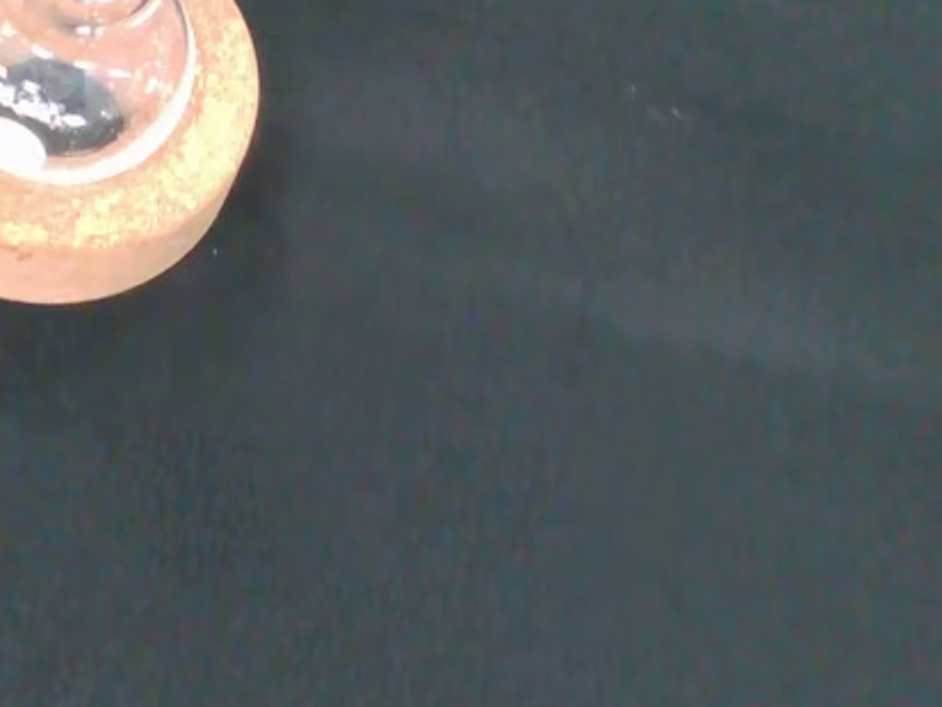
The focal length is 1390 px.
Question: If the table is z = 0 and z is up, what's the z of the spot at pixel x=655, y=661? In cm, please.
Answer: 0.0

